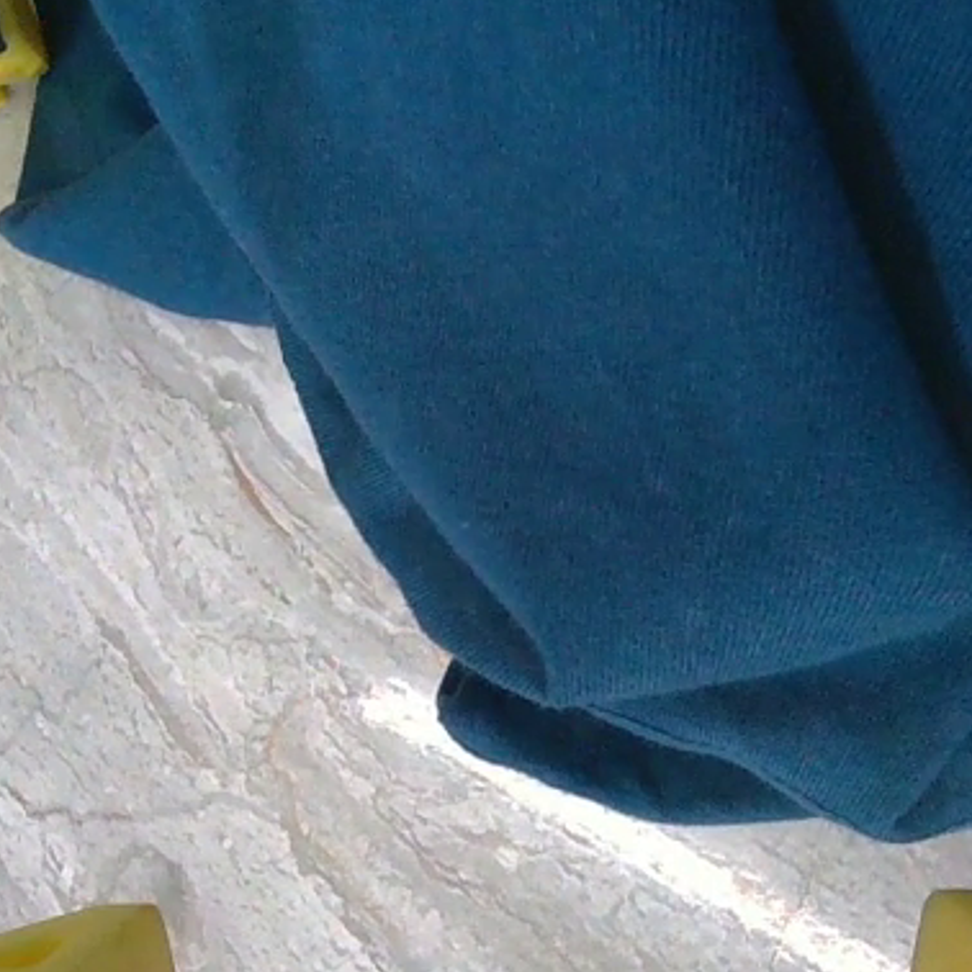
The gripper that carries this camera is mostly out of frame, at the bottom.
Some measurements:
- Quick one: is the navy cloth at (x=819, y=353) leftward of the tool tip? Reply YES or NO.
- NO.
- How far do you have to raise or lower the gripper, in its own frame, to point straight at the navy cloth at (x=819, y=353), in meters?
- Up 0.053 meters.
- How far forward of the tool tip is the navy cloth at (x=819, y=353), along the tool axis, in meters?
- 0.012 meters.
